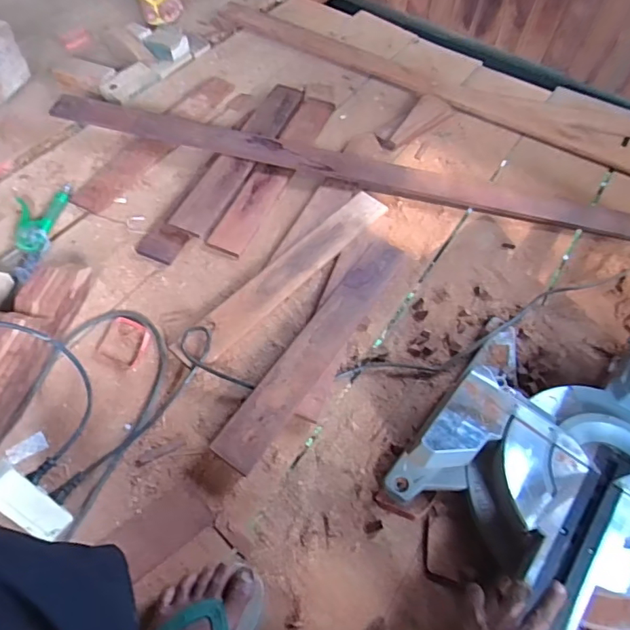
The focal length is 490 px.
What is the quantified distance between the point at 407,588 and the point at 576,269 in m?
0.635

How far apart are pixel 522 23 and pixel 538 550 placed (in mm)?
1245

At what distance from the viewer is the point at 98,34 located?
1212mm

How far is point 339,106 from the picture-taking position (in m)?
1.121

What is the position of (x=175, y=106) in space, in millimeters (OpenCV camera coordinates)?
(-301, -449, 1054)

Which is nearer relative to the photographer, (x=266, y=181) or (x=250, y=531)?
(x=250, y=531)

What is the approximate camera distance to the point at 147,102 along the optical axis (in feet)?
3.596

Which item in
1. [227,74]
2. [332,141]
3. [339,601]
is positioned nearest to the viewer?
[339,601]

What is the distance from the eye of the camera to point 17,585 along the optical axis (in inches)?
13.57

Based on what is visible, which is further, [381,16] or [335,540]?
[381,16]

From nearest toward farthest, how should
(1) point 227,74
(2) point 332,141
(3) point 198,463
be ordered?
(3) point 198,463, (2) point 332,141, (1) point 227,74

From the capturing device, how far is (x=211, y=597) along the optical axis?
0.558m

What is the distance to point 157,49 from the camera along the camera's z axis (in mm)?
1147

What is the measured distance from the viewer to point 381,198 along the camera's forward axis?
969mm

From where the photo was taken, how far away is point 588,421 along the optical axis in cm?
62.9

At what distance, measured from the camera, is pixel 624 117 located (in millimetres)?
1144

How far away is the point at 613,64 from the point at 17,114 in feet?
4.562

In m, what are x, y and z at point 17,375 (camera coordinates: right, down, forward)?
(-0.405, 0.082, 0.666)

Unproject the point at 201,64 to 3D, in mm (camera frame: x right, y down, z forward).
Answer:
(-274, -608, 1182)

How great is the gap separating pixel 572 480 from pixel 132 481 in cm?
56.0

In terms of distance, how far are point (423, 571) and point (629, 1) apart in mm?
1259

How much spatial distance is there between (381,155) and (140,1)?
81.7cm

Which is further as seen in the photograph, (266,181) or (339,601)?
(266,181)
